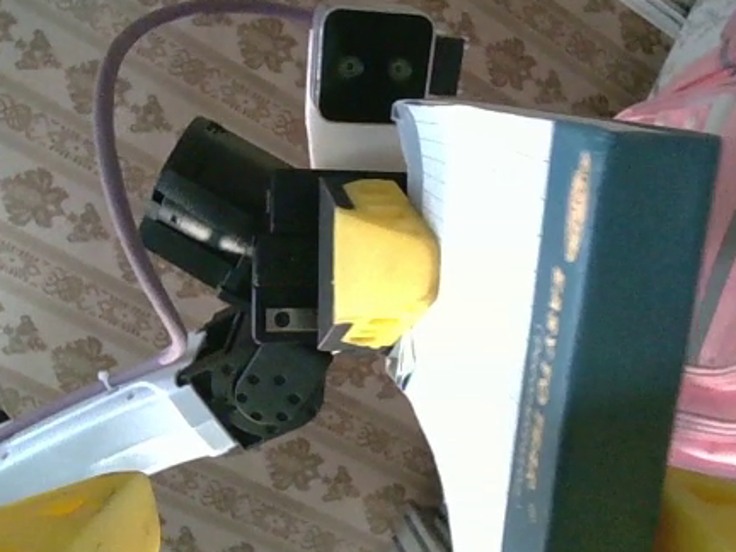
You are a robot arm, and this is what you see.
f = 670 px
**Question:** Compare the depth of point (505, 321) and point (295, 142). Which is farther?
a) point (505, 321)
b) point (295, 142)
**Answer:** b)

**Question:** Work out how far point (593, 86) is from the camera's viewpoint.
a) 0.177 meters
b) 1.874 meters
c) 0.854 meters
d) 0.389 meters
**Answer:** c)

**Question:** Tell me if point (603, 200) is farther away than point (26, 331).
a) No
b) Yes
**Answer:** a)

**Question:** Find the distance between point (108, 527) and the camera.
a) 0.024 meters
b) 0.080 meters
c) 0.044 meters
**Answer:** b)

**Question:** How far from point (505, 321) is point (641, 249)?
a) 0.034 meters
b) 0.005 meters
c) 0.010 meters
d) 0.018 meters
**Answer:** a)

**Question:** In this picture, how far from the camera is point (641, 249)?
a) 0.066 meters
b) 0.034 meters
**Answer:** a)

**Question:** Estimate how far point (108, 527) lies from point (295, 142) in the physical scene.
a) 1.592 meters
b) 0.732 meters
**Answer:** b)

